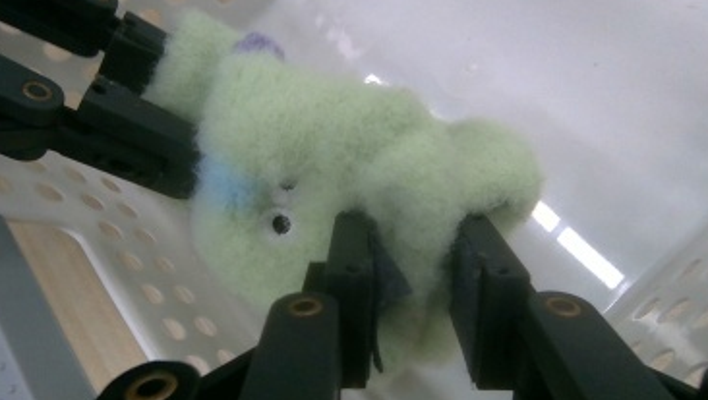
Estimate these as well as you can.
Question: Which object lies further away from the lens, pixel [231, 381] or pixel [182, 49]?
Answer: Pixel [182, 49].

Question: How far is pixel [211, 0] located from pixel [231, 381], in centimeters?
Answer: 17.2 cm.

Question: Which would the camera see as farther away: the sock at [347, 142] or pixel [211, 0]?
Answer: Pixel [211, 0].

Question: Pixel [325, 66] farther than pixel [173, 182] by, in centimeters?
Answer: 7.7 cm.

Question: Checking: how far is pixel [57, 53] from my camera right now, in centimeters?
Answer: 15.6 cm.

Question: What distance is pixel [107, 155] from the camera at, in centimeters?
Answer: 10.7 cm.

